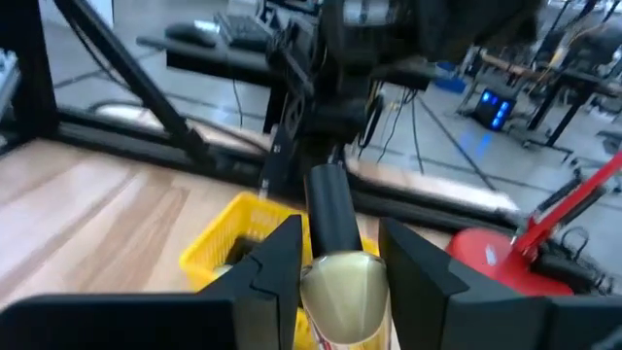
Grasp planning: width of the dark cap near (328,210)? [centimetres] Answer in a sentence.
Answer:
The width across the dark cap near (328,210) works out to 1.5 cm.
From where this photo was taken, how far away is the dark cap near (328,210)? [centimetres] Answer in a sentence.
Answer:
Looking through the camera, the dark cap near (328,210) is about 10.2 cm away.
